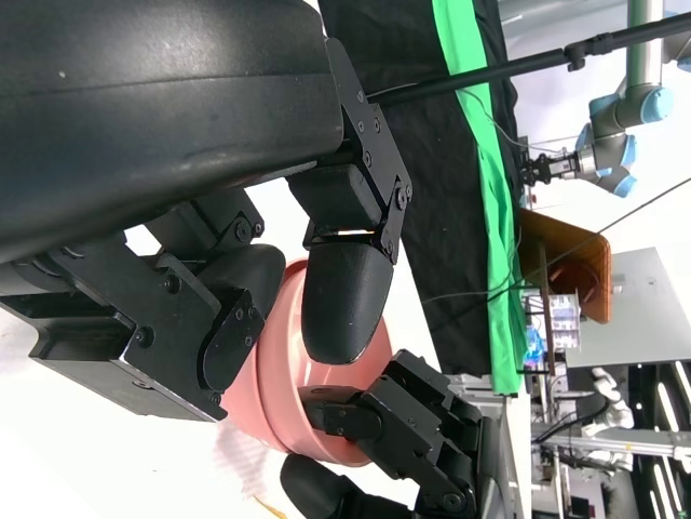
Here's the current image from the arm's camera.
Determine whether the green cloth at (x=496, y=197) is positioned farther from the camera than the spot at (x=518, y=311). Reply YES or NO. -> NO.
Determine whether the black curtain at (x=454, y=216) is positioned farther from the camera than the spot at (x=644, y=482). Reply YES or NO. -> NO.
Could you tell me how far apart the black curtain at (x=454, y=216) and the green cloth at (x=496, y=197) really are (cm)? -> Around 10.5cm.
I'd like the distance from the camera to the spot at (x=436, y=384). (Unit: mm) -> Around 233mm.
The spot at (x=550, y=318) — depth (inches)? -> Around 39.6in.
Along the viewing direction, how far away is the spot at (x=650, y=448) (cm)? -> Around 265.4cm.
